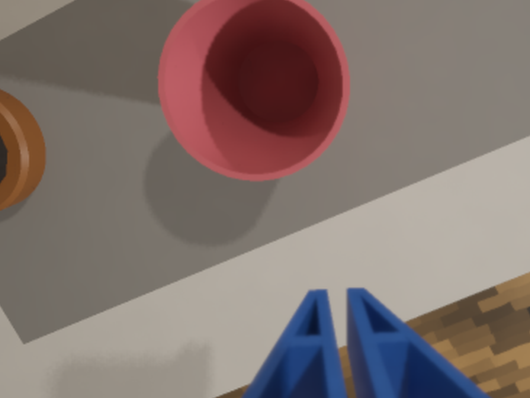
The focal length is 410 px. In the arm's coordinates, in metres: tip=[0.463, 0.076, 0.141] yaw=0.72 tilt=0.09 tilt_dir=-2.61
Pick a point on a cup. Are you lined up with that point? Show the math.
Cup: at (253, 82)
Spot straight below the gripper: (331, 166)
Gap right in the image ≈ -0.050 m
Gap up in the image ≈ 0.058 m
Image right, in the arm's axes = (cos(yaw), sin(yaw)) = (cos(0.72), sin(0.72)) = (0.752, 0.659)
Image up, in the arm's axes = (-sin(yaw), cos(yaw)) = (-0.659, 0.752)
Move = gap right · image right + gap up · image up = -0.050 · (0.752, 0.659) + 0.058 · (-0.659, 0.752) = (-0.076, 0.011) m
Target = tip + move = (0.463, 0.076) + (-0.076, 0.011) = (0.387, 0.087) m
Distance to move = √((-0.076)² + 0.011²) = 0.077 m
Lined up (within 0.02 m)? 0.077 ≥ 0.02, so no
